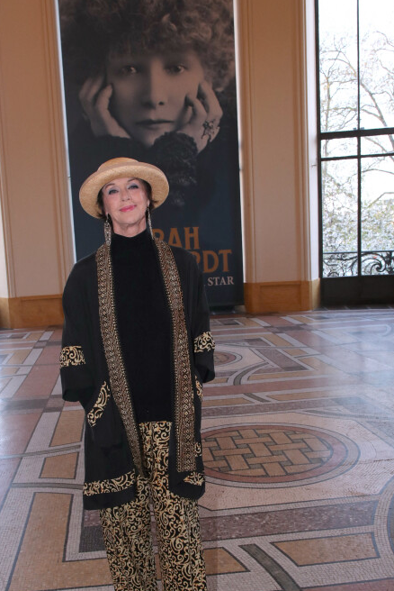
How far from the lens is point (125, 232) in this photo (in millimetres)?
1879

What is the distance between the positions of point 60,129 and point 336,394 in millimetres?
6251

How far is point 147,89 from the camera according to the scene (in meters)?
9.40

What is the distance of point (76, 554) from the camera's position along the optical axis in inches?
101

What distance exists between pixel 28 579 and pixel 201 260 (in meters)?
7.69

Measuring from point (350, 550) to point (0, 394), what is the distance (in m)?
3.84

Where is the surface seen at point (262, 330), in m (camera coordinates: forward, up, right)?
(8.27, -0.48, 0.89)

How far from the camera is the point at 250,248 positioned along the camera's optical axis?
9.79 meters

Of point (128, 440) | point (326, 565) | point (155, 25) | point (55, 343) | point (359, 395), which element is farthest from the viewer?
point (155, 25)

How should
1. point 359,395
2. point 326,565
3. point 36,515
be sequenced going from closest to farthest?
1. point 326,565
2. point 36,515
3. point 359,395

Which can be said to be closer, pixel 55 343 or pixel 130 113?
pixel 55 343

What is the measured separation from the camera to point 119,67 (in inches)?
366

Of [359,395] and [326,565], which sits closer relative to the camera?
[326,565]

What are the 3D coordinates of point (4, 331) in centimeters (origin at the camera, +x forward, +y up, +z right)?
(910, -56, -296)

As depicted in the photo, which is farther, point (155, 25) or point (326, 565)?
point (155, 25)

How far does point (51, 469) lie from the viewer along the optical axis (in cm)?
353

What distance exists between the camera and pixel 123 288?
72.5 inches

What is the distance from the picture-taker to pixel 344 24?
1006 centimetres

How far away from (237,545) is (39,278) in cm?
727

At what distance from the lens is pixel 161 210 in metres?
9.57

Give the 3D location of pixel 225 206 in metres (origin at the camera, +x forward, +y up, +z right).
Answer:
(9.85, 1.43, 0.45)

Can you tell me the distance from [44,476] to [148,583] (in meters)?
1.69

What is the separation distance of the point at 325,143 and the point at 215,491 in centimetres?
814
